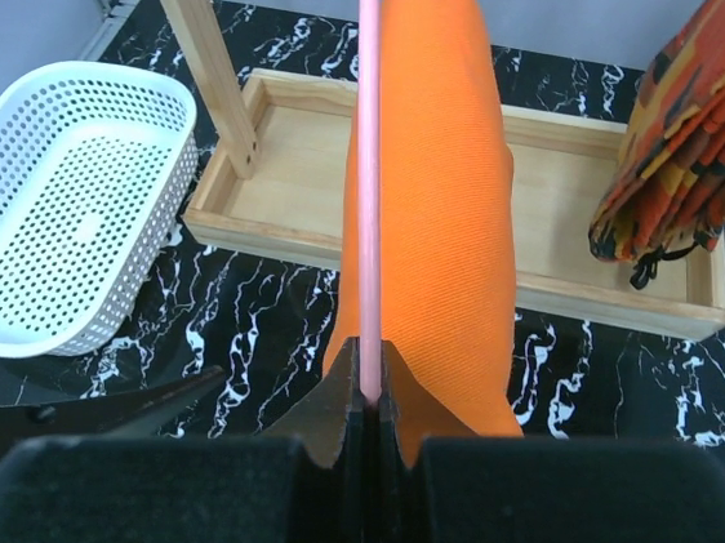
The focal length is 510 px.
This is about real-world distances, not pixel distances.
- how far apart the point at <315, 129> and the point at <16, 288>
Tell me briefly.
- Straight line: 40.0cm.
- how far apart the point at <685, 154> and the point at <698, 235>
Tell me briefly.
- Straight line: 8.9cm.
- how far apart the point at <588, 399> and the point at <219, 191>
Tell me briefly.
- Straight line: 55.3cm.
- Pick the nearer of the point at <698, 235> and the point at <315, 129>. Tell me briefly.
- The nearer one is the point at <698, 235>.
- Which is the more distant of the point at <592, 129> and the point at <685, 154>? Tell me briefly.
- My answer is the point at <592, 129>.
